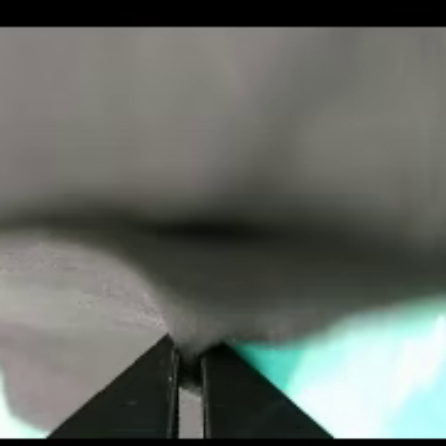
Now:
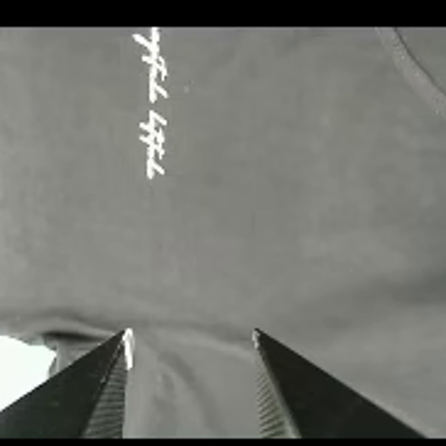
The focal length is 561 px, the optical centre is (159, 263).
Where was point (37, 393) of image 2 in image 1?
on the gripper
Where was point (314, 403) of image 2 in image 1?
on the gripper
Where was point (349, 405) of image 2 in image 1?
on the gripper
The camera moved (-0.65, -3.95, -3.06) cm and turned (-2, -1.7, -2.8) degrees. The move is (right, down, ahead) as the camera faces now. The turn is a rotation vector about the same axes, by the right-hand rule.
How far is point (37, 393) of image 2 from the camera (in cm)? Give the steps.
In image 1: it moves with the camera, so can't triangulate
Depth by eye ≈ 12.1 cm
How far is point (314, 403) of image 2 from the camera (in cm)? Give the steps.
In image 1: it moves with the camera, so can't triangulate
Depth by eye ≈ 12.0 cm
